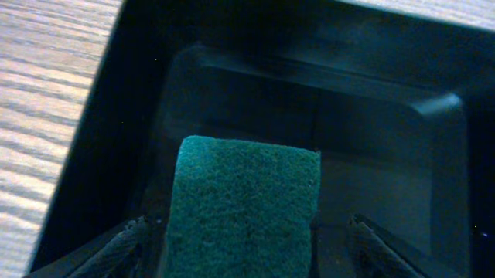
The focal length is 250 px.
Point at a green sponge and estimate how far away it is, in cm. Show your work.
Position in the image: (246, 182)
Endpoints: (171, 204), (310, 221)
Size in pixels = sqrt((310 - 171)**2 + (221 - 204)**2) = 140 px
Real size ~ 5.0 cm
Distance from the camera = focal length * real size / size in pixels = 250 * 5.0 / 140 = 8.9 cm
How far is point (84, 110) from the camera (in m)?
0.088
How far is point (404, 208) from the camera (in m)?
0.128
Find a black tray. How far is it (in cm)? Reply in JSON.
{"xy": [368, 92], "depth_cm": 14.2}
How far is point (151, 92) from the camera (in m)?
0.128
